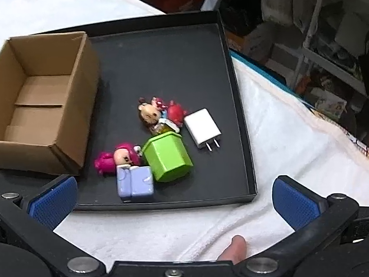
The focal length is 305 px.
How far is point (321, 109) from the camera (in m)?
0.707
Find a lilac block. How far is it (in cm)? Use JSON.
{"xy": [134, 180], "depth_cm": 35.5}
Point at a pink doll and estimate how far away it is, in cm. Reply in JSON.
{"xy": [119, 159], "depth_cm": 38.5}
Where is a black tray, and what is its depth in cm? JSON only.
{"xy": [240, 115], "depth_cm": 43.1}
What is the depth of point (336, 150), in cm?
38.7
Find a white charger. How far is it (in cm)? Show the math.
Pixel: (204, 133)
Edges: (192, 137), (215, 124)
Size in pixels = √((215 − 192)² + (137 − 124)²) = 26 px
Real size ≈ 3.7 cm
Distance = focal length × real size / size in pixels = 305 × 3.7 / 26 = 43.4 cm
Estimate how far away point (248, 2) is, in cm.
91.3
